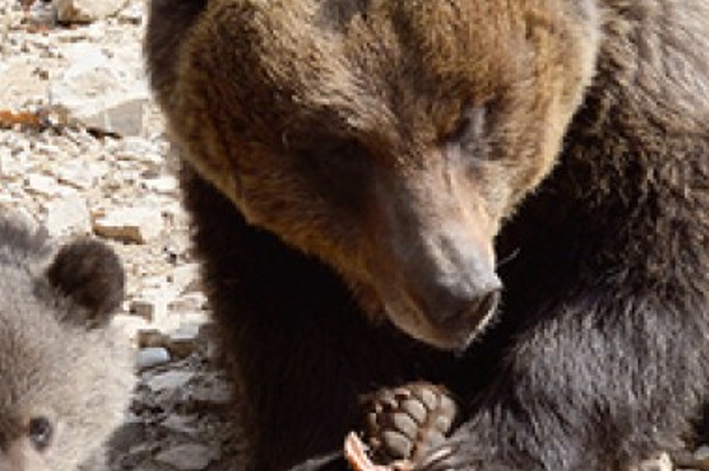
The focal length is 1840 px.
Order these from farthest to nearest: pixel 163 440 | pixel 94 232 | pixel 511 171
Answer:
1. pixel 94 232
2. pixel 163 440
3. pixel 511 171

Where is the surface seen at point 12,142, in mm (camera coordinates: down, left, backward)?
(-407, 1508, -8193)

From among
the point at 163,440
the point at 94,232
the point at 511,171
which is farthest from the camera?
the point at 94,232

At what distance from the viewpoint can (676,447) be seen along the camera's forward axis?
5.47 meters

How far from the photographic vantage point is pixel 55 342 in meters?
4.65

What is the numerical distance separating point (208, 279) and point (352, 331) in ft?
1.66

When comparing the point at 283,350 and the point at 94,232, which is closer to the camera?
the point at 283,350

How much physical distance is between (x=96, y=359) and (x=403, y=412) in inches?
38.9

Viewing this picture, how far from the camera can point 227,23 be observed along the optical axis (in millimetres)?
4823

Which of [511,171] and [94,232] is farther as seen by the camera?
[94,232]

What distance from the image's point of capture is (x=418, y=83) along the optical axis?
468 cm

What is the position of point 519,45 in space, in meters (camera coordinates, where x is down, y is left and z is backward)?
(-0.50, -0.43, -4.82)

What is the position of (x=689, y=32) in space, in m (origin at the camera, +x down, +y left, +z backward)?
(-0.60, -0.99, -5.43)

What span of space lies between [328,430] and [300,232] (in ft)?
2.39

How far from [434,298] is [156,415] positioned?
84.6 inches

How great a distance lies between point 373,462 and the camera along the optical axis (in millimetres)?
5292

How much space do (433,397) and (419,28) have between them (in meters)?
1.25

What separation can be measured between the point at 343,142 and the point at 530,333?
1.00 meters

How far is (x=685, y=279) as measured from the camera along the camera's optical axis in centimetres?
535

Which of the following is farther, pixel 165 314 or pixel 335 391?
pixel 165 314

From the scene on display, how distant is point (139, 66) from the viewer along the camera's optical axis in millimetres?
8872

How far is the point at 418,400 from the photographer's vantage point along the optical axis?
5.38 meters

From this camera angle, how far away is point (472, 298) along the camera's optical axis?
4.50 meters
